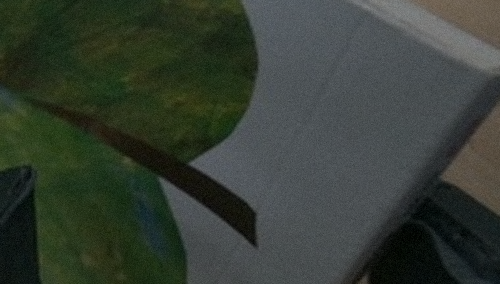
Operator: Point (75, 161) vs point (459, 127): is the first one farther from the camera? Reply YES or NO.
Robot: YES
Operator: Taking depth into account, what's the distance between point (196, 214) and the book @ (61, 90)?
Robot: Somewhere around 0.031 m.
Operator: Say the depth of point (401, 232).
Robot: Point (401, 232) sits about 0.087 m away.
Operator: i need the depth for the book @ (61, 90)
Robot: Depth: 0.093 m.
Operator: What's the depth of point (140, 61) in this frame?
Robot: Maybe 0.084 m.
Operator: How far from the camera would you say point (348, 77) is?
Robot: 0.071 m.
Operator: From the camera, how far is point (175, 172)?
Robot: The camera is 0.086 m from point (175, 172).
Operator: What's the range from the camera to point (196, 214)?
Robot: 0.086 m.
